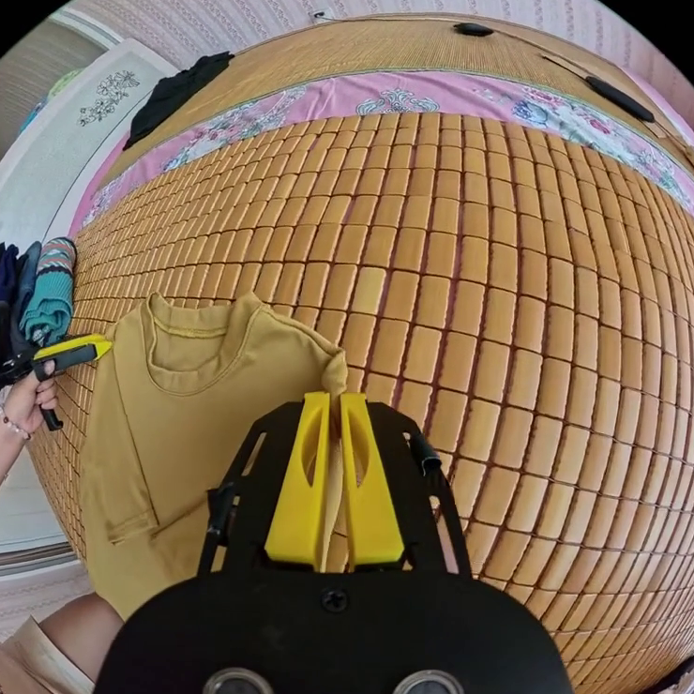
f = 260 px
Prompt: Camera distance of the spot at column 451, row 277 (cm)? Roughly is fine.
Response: Estimated at 24 cm.

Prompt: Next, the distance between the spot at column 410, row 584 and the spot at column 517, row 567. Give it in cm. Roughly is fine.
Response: It's about 23 cm.

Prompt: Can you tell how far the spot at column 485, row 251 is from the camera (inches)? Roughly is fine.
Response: Somewhere near 9 in.

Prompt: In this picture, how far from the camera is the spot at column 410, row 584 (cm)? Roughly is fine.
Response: Estimated at 4 cm.

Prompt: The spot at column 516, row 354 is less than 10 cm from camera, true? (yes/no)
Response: No.

